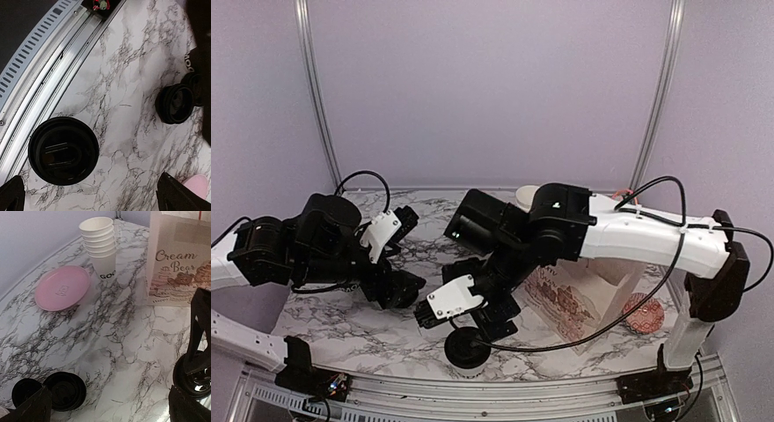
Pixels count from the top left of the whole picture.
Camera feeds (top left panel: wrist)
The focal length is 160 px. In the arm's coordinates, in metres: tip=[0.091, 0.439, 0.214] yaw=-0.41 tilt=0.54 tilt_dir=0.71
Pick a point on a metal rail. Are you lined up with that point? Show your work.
Metal rail: at (39, 90)
Where the gripper would land: (72, 154)
Offset right in the image ≈ -0.044 m
Offset up in the image ≈ 0.091 m
Image right, in the arm's axes = (cos(yaw), sin(yaw)) = (cos(-0.41), sin(-0.41)) = (0.917, -0.399)
Image up, in the arm's axes = (-sin(yaw), cos(yaw)) = (0.399, 0.917)
Move = offset right × image right + offset up × image up = -0.044 × (0.917, -0.399) + 0.091 × (0.399, 0.917) = (-0.004, 0.101) m
New position = tip + move = (0.091, 0.439) + (-0.004, 0.101) = (0.087, 0.540) m
Distance to move = √((-0.004)² + 0.101²) = 0.101 m
Lined up (within 0.02 m)? 0.101 ≥ 0.02, so no
